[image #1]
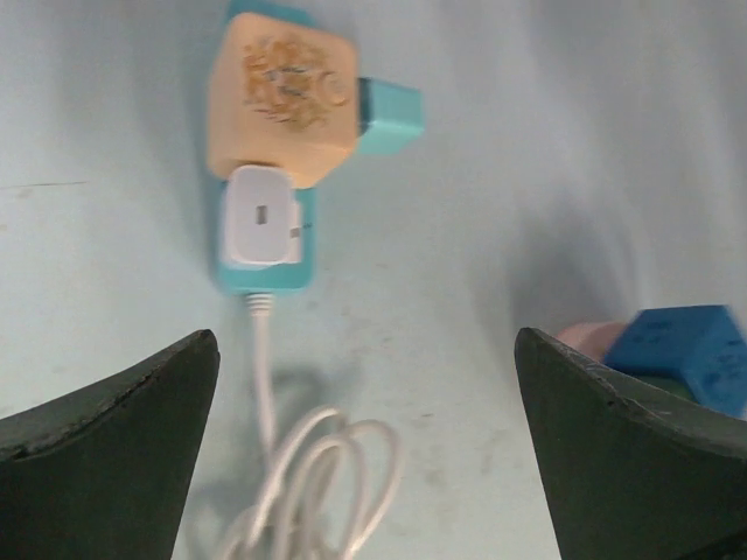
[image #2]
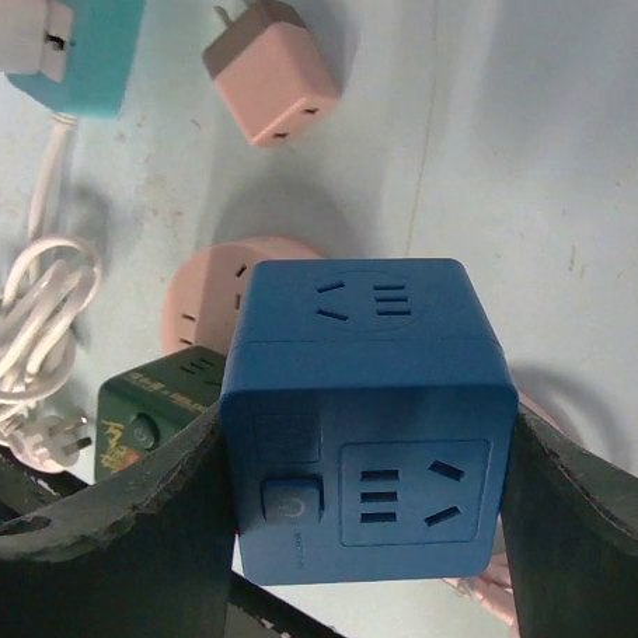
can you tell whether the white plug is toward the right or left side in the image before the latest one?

Left

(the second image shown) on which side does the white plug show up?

Left

